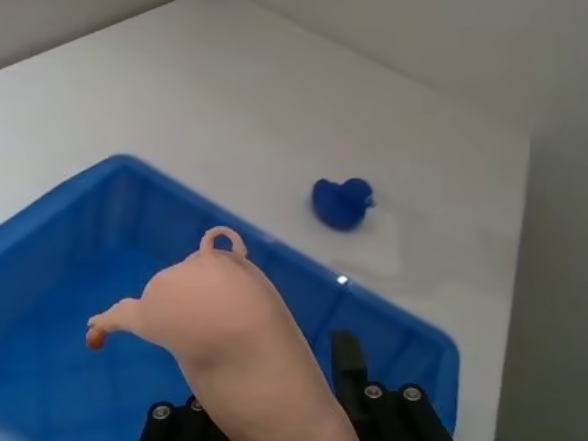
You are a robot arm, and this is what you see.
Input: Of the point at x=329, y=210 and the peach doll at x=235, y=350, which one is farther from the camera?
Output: It's the point at x=329, y=210.
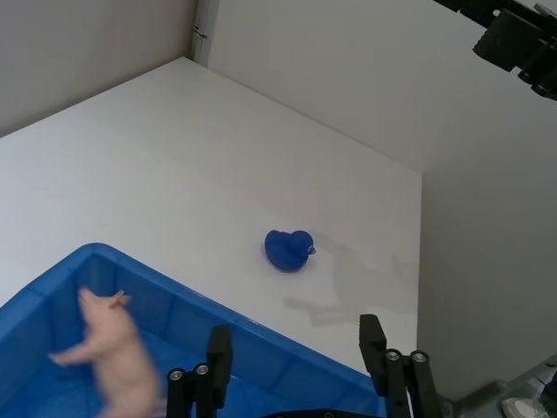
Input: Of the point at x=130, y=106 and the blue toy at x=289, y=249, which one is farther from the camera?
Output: It's the point at x=130, y=106.
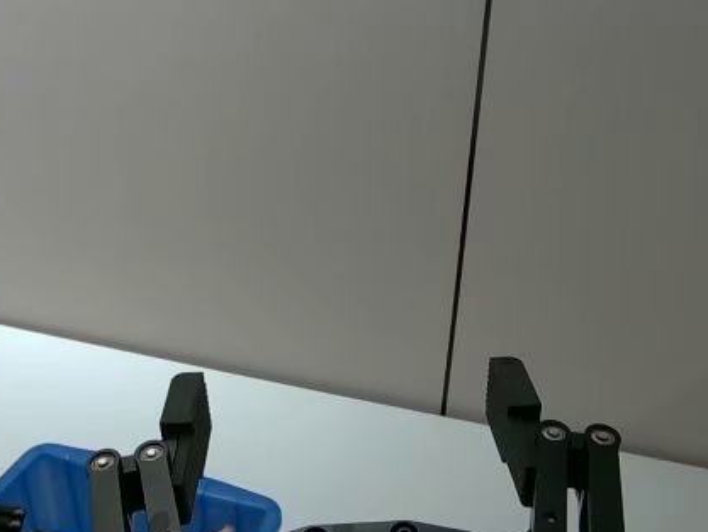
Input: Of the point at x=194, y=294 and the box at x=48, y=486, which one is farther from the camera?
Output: It's the point at x=194, y=294.
